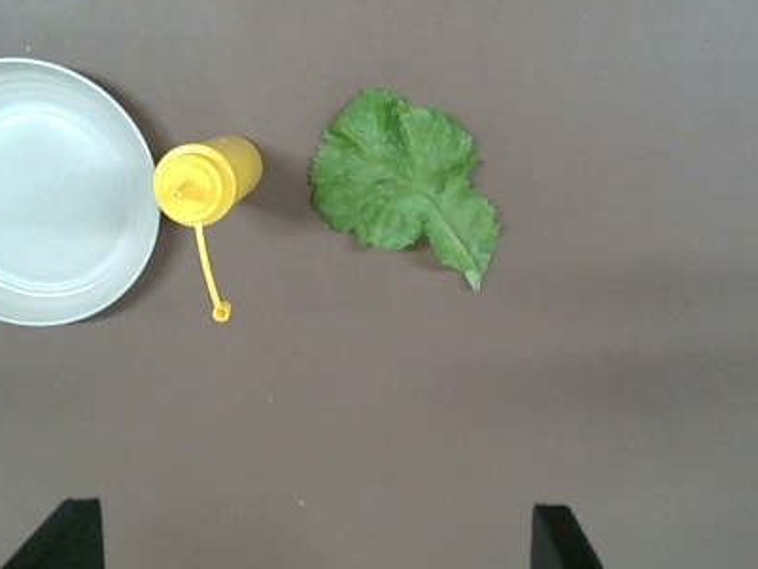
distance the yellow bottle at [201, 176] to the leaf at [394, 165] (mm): 180
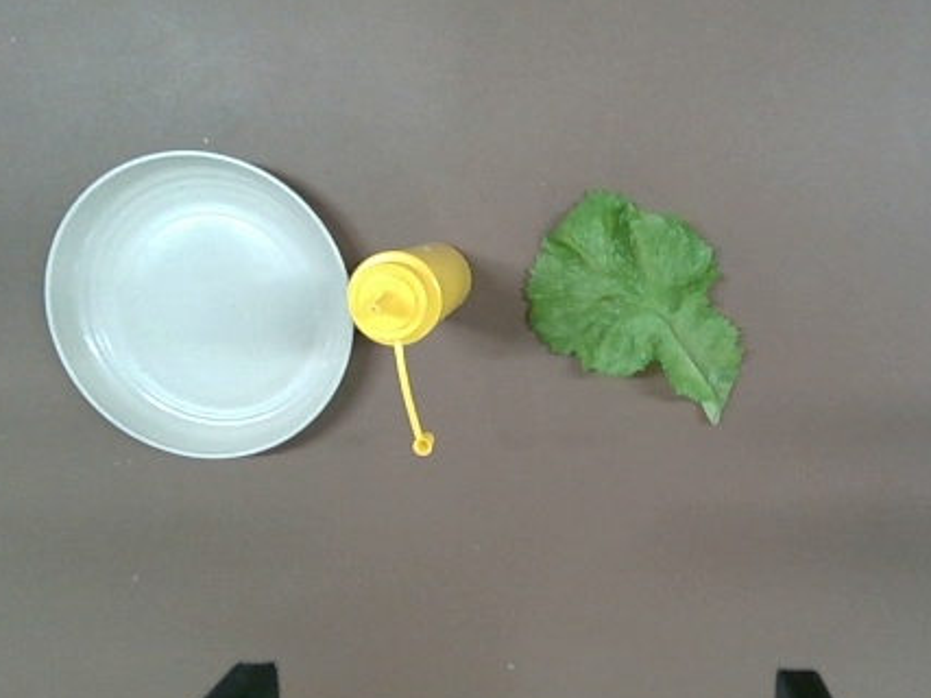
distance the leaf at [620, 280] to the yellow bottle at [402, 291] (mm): 180
